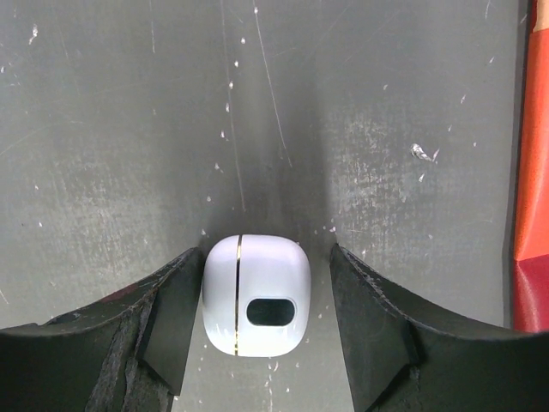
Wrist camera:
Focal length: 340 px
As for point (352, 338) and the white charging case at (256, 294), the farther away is the white charging case at (256, 294).
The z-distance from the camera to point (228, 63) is 13.2 centimetres.
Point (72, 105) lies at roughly 13.5 centimetres from the camera.
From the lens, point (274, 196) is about 14.5 centimetres away.
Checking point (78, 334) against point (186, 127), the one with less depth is point (78, 334).
